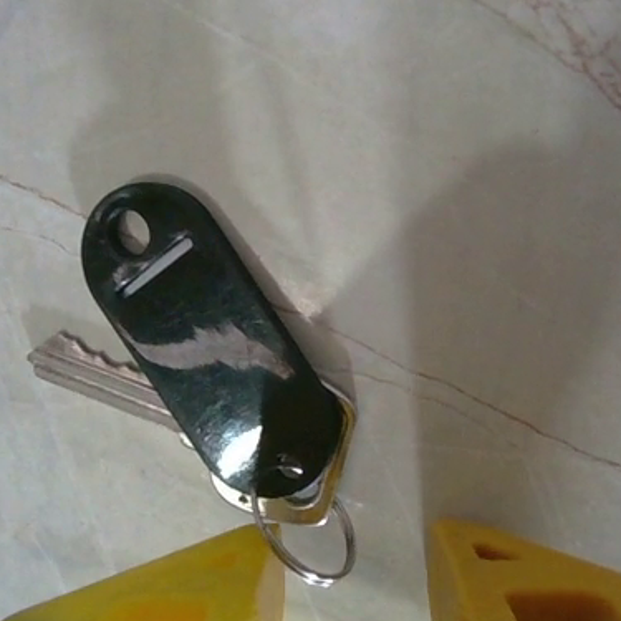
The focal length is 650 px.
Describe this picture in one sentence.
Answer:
A metal key with a dark tag and a ring lies on a pale, marble-like surface with reddish veins, with two yellow gripper fingers at the bottom edge.
Say whether the key @ (207,350) is less than 7 centimeters from the pincer tips.
Answer:
Yes.
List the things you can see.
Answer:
key, dark key tag, metal ring, yellow gripper fingers, marble-like surface
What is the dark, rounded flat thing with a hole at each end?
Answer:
It is a plastic key tag.
